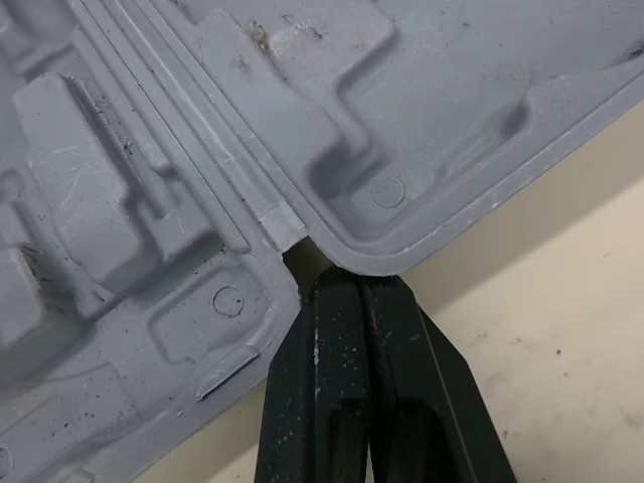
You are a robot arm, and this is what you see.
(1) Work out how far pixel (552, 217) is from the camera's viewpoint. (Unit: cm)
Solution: 10.2
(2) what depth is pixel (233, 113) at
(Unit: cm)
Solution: 9.4
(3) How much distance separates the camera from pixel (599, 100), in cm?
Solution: 7.8
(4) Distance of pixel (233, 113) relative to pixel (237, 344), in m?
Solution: 0.054
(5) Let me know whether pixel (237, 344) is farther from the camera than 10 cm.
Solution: no
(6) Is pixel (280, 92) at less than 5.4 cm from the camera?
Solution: no
